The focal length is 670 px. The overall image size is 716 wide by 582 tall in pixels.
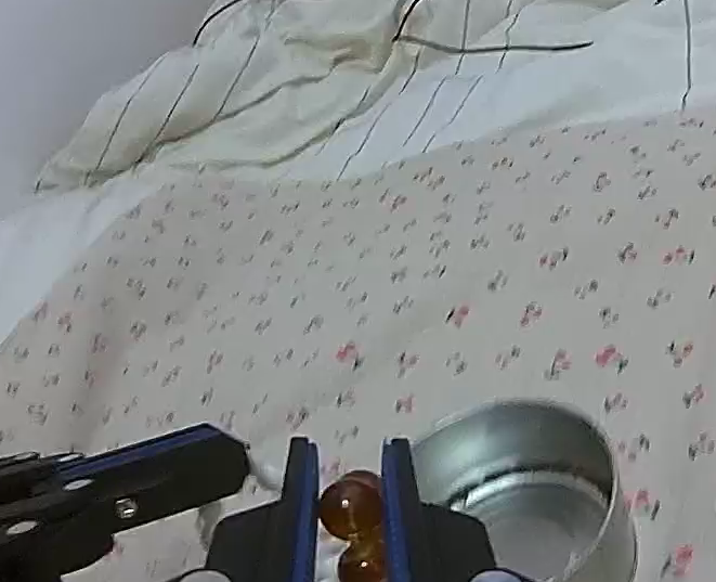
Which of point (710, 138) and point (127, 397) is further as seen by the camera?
point (127, 397)

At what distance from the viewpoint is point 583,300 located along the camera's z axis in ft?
1.169

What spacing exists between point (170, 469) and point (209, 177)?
0.582 meters

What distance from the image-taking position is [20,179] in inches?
32.08

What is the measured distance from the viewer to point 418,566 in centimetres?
8.6

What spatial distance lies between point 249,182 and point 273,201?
0.045m

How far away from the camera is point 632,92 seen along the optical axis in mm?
505

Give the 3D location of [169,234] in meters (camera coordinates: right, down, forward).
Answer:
(-0.183, -0.055, 0.632)

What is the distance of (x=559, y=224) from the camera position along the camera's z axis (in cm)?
41.1

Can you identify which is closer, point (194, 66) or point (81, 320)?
point (81, 320)

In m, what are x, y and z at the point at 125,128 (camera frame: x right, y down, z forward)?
(-0.287, -0.201, 0.774)

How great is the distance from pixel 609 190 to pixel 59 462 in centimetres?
36.2

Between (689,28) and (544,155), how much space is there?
0.188 meters

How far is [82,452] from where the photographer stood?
0.477 m

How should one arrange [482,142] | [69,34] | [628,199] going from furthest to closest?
[69,34] > [482,142] > [628,199]

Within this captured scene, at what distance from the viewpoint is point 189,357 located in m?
0.518

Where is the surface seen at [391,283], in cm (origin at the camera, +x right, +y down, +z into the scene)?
(2.3, -0.5, 44.9)

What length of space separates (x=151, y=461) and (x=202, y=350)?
333 millimetres

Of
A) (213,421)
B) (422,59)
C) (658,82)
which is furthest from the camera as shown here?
(422,59)

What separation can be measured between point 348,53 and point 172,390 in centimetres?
52.8

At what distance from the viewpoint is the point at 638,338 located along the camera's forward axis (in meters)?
0.315

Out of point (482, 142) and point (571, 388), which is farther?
point (482, 142)

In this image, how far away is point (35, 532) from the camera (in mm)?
124
